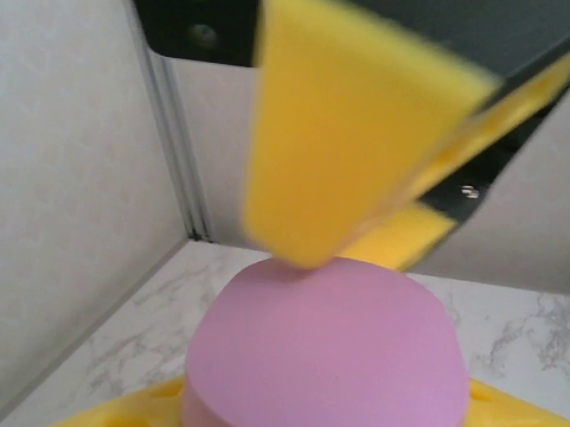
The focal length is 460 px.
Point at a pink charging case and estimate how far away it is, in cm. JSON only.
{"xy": [326, 387], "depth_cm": 5.6}
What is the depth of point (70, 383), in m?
0.554
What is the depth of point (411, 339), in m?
0.066
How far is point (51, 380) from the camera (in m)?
0.561
